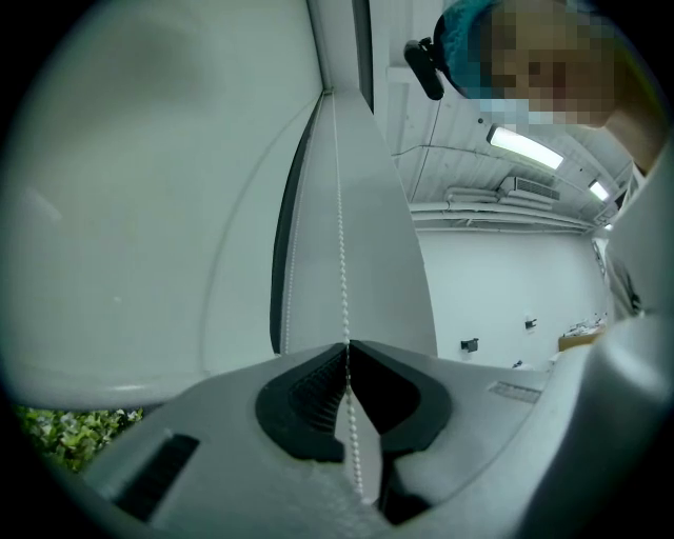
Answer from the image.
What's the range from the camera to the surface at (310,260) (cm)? 25.9 centimeters.
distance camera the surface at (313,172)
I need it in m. 0.341 meters.
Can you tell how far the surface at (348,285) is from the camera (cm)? 23.5 centimeters.
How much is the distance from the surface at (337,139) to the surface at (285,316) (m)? 0.482 meters.
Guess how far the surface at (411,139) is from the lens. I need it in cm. 115.2 centimeters.
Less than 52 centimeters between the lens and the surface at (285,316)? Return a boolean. True
